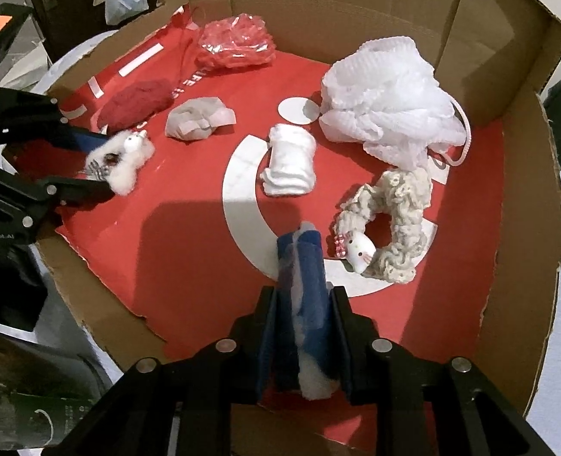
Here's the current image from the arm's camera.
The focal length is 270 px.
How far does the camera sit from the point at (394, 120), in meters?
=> 0.121
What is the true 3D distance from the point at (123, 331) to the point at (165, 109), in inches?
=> 7.1
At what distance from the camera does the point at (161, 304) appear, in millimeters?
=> 131
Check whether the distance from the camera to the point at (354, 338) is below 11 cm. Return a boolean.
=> True
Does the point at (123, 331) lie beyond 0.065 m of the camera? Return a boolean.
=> True
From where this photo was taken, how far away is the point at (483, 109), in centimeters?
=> 15.6
